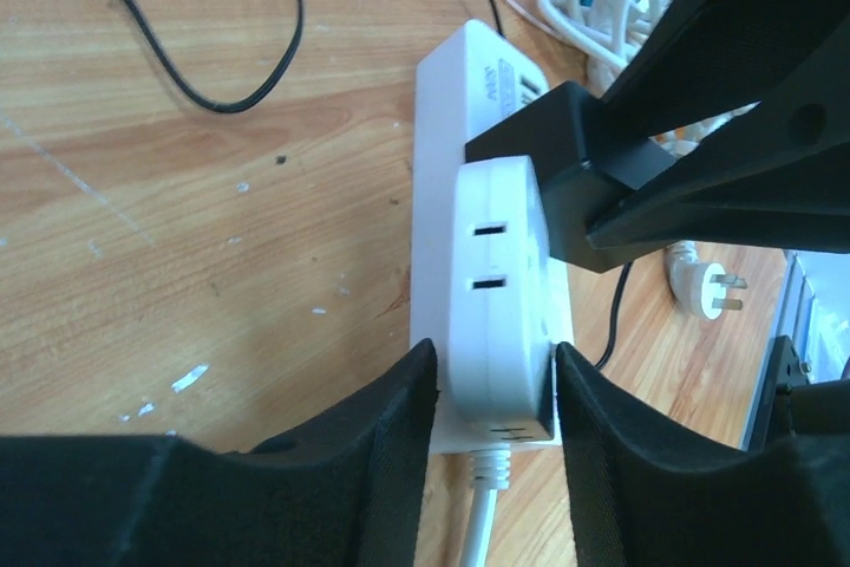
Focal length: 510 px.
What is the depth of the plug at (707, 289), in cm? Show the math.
Physical size ≈ 5.4 cm
Edges: (664, 258), (736, 310)
Apparent size = √((736 - 664)² + (310 - 258)²) = 89 px
Distance from the camera = focal length × physical size / apparent size = 510 × 5.4 / 89 = 30.9 cm
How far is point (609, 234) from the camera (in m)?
0.155
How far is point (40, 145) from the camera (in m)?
0.111
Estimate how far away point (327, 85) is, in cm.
17.3
